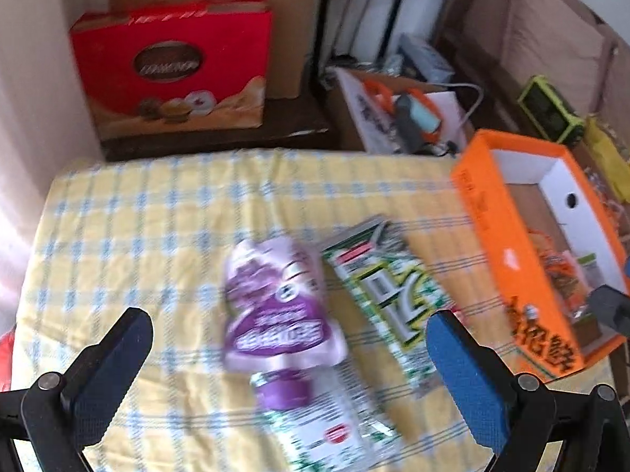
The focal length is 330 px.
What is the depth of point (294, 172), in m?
0.31
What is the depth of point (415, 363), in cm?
20.5
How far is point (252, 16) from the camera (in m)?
0.41
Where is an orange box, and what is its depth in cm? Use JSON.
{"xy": [516, 183], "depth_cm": 34.8}
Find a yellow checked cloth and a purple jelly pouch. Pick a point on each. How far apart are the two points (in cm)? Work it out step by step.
Yellow checked cloth: at (189, 461), depth ≈ 16.1 cm
Purple jelly pouch: at (280, 329), depth ≈ 19.3 cm
Gap in the image plane ≈ 10.6 cm
Depth gap = 19.3 - 16.1 = 3.2 cm
Straight-line distance = sqrt(gap in the image plane^2 + depth gap^2) = sqrt(10.6^2 + 3.2^2) = 11.1 cm
